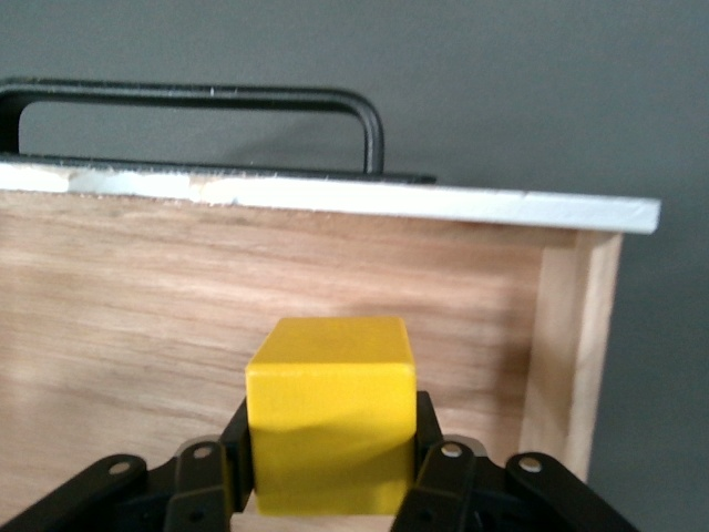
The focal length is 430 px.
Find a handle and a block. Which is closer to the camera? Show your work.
Handle: at (18, 93), depth ≈ 17.0 cm
Block: at (330, 381), depth ≈ 12.3 cm
Depths: 12.3 < 17.0
Closer to the camera: block
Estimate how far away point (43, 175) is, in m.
0.15
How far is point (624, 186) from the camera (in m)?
0.28
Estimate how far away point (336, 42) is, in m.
0.28
